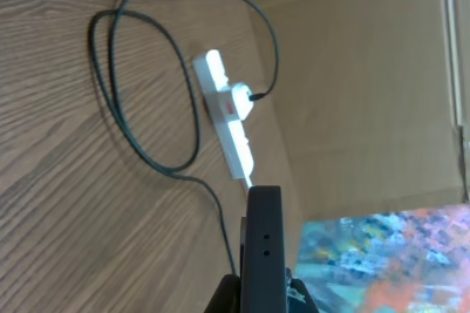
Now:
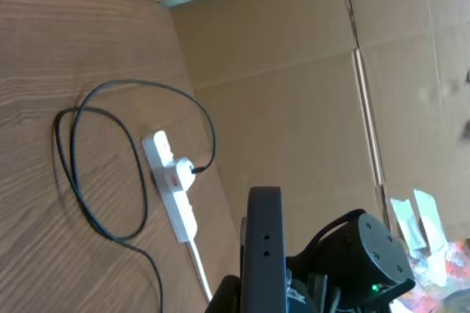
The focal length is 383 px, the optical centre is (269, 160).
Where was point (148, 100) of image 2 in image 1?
[199, 14]
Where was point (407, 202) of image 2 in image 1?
out of view
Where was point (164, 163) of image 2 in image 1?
[218, 88]
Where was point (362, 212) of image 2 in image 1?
moved
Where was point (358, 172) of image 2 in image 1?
[433, 111]
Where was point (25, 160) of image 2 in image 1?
[51, 61]
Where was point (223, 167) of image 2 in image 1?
[280, 103]
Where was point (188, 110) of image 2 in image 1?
[243, 34]
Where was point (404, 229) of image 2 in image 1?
out of view
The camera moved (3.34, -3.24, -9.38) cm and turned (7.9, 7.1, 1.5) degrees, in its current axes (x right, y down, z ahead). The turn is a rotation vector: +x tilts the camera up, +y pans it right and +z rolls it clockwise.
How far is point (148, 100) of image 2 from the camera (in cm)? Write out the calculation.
In image 1: (199, 14)
Lens distortion: small
Without the rotation = (199, 14) rotated by (-7.9, -7.1, -1.5) degrees = (149, 71)
Disparity in y = 71 - 100 = -29 px
Pixels from centre = 71 - 160 = -89 px
Depth = (focal length · move down - pixels from centre · move ahead) / disparity = (383 · (-3.24) - (-89) · (-9.38)) / (-29) = (-1240.92 - 834.82) / (-29) = -2075.74 / (-29) = 71.6 cm
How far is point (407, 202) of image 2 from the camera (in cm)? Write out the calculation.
In image 1: out of view, so can't triangulate
Depth ≈ 108.6 cm
